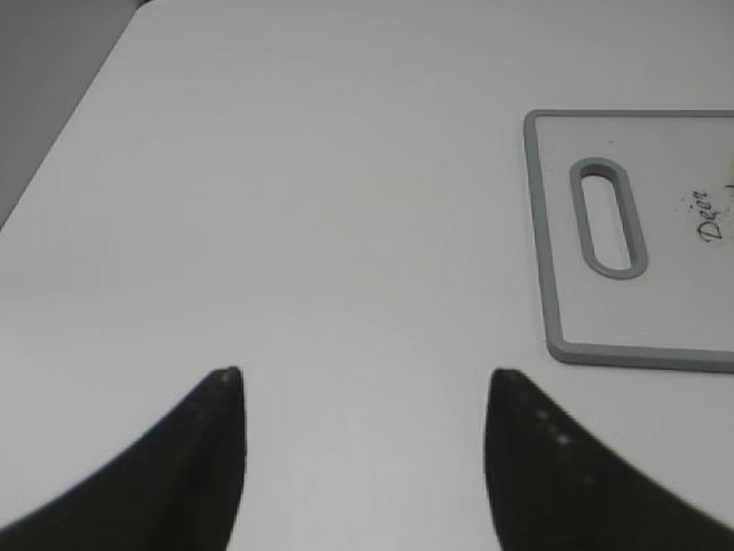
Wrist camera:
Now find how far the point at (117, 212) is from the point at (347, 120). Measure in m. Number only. 0.201
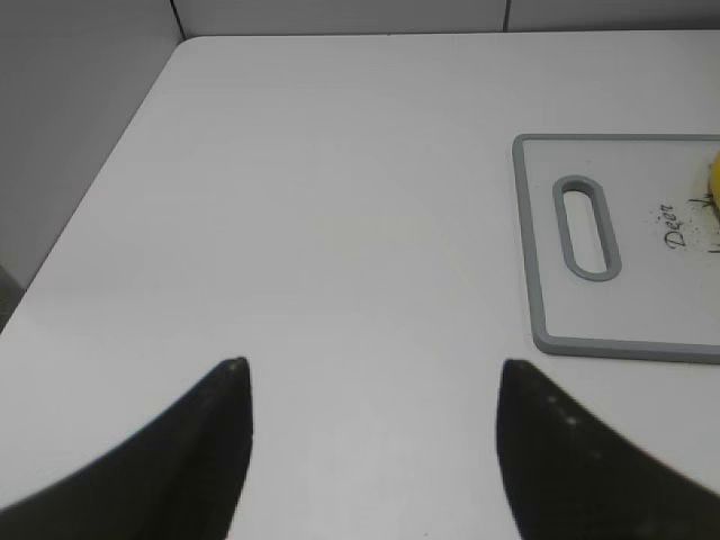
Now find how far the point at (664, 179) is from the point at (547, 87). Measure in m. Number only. 0.167
